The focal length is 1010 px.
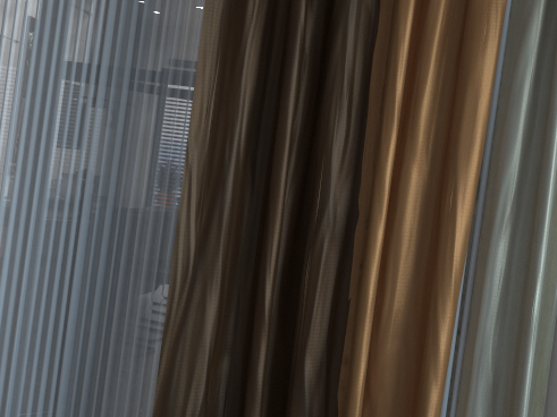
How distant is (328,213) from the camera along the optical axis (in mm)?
2196

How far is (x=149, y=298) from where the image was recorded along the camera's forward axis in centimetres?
234

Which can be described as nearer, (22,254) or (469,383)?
(469,383)

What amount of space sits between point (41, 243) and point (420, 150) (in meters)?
0.90

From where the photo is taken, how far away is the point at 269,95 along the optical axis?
221 centimetres

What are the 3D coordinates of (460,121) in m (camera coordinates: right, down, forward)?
(0.38, -0.18, 2.16)

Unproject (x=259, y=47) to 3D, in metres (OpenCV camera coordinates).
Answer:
(-0.04, -0.35, 2.18)

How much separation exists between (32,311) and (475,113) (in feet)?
3.61

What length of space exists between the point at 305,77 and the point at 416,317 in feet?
1.88

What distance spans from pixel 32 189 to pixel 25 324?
323 millimetres

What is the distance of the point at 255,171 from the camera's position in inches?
87.1

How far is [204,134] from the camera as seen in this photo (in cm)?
216

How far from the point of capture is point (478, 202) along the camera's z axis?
223 cm

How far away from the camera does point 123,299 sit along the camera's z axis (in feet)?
7.65

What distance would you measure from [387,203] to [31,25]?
3.09ft

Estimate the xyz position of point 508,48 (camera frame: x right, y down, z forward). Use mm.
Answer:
(490, -345, 2207)

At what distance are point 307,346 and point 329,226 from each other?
0.86 ft

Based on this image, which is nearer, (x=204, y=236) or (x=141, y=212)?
(x=204, y=236)

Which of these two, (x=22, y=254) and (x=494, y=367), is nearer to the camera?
(x=494, y=367)

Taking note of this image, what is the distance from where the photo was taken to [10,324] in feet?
7.73

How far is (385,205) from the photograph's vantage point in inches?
84.9
